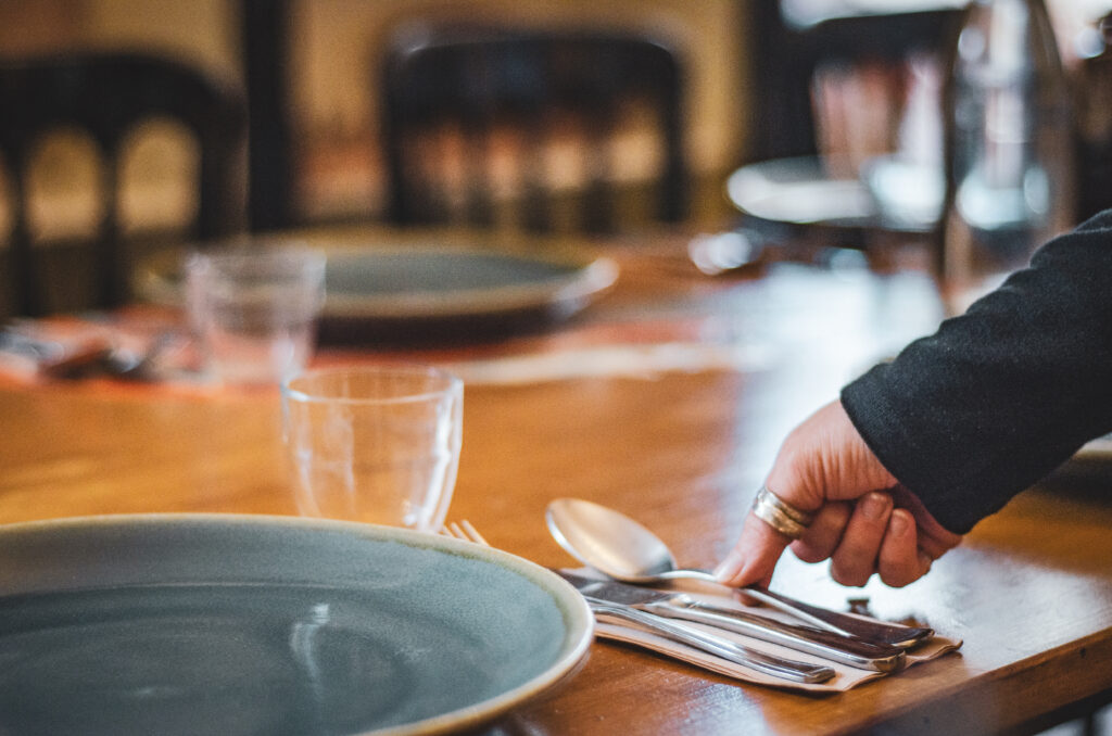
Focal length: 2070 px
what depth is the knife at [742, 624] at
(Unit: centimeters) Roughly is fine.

About 85 centimeters from the camera.

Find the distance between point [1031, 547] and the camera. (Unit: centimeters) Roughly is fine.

100 centimeters from the camera.

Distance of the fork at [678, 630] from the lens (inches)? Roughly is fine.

33 inches from the camera.

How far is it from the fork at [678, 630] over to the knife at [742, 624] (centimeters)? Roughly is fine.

Looks like 3 centimeters.

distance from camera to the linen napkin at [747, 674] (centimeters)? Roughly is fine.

The linen napkin at [747, 674] sits about 81 centimeters away.

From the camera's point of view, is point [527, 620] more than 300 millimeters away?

Yes

